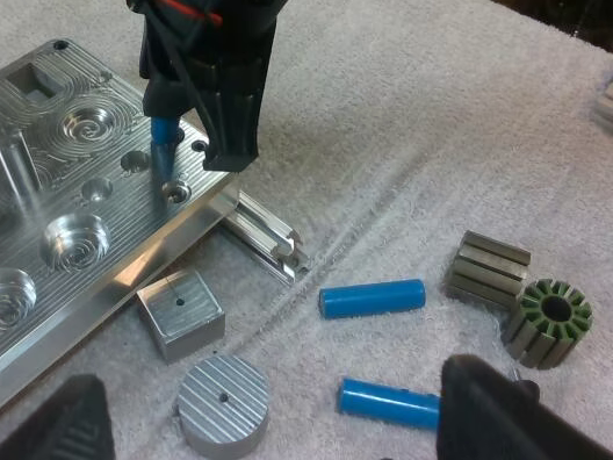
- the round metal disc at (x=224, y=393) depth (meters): 0.386
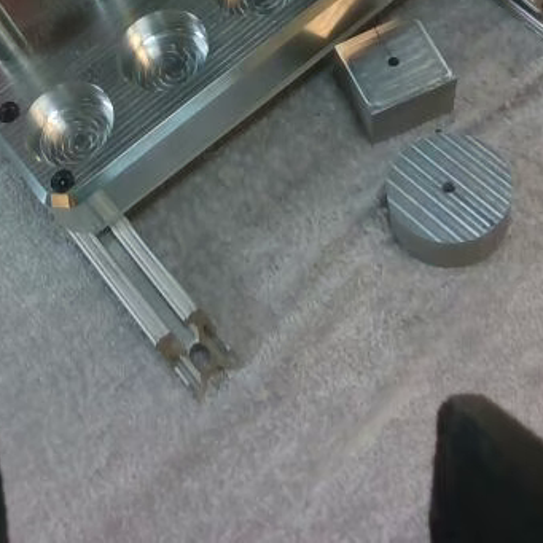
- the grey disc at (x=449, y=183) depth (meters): 0.396
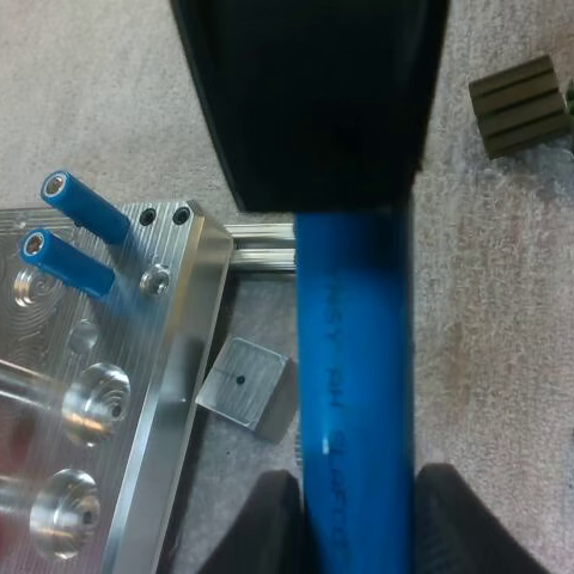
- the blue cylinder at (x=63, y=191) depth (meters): 0.353
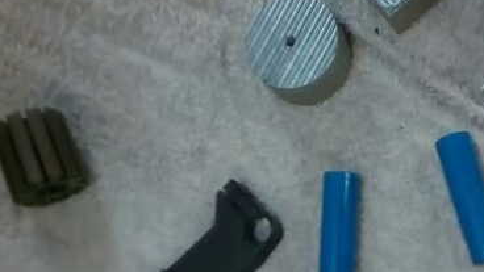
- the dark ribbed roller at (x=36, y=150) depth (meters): 0.422
